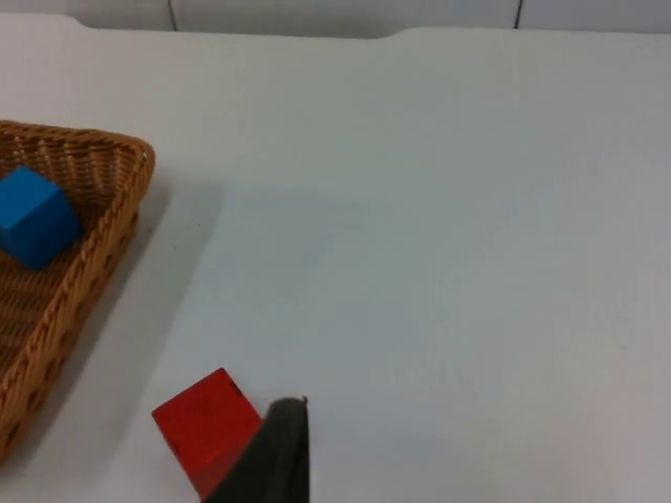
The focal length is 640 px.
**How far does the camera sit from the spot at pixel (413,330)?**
46.3 centimetres.

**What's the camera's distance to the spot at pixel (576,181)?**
55.6 centimetres.

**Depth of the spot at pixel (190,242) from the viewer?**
52.9 centimetres.

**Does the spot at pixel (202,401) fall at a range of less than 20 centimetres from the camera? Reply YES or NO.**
NO.

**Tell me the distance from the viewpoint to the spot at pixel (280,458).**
9.1 centimetres.

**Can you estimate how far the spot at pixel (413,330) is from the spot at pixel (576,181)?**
21.4 centimetres.

